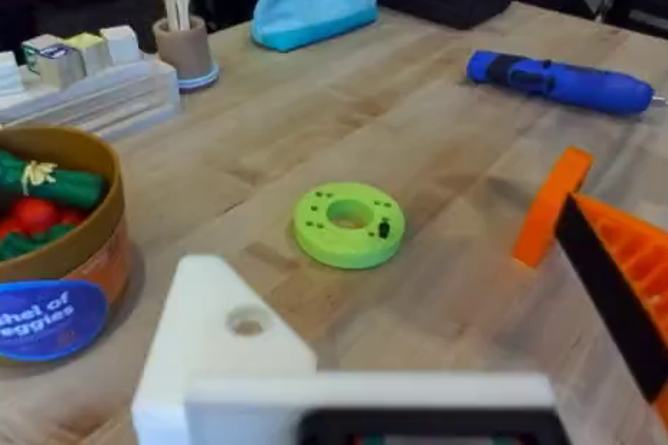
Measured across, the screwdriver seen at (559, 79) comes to 4.4 cm.
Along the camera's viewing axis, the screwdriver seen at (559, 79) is 60.4 cm out.
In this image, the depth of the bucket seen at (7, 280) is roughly 26.2 cm.
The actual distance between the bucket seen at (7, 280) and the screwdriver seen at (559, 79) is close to 58.1 cm.
